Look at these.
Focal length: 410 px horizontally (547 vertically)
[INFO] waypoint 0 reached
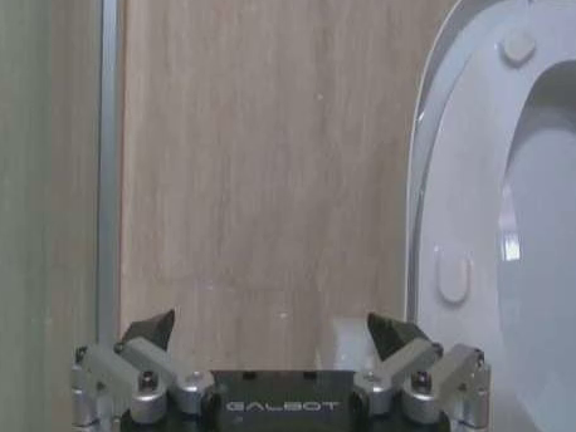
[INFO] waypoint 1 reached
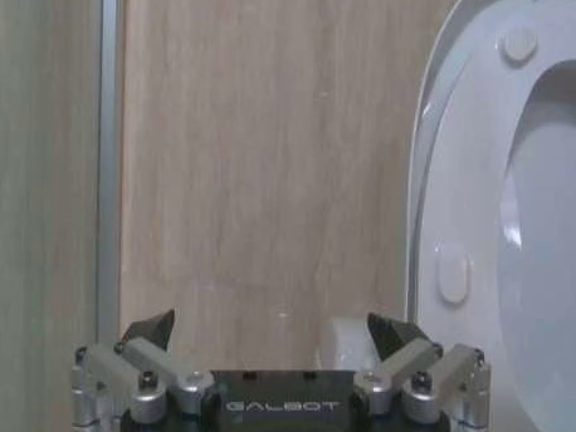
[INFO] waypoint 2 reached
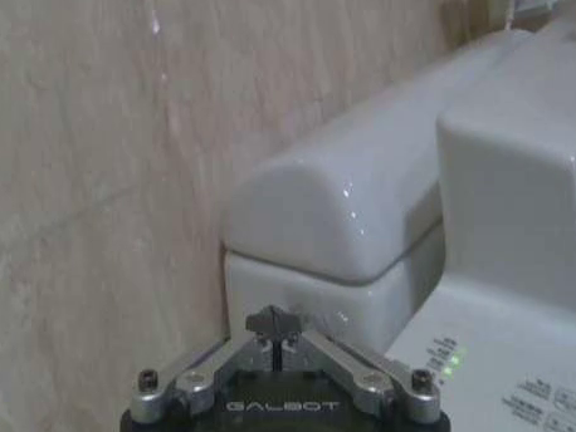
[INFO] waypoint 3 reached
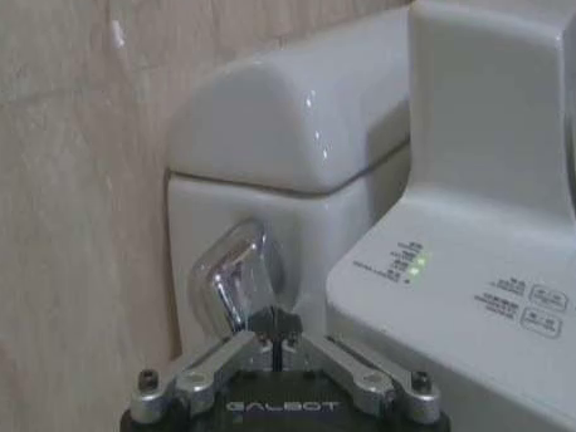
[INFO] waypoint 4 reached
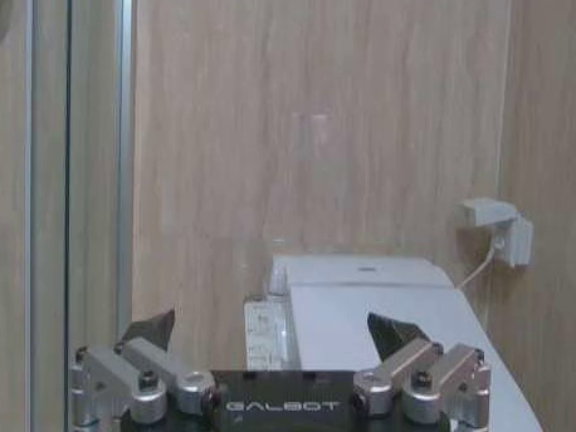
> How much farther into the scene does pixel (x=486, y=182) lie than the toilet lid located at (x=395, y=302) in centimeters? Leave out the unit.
37.9
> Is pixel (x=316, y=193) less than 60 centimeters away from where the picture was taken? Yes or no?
no
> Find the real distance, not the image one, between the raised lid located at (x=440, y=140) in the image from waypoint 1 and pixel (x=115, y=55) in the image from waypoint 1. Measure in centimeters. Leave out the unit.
53.7
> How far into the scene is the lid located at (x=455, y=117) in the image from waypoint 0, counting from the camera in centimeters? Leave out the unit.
43.3
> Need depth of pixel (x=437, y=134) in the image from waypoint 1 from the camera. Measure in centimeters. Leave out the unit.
43.4
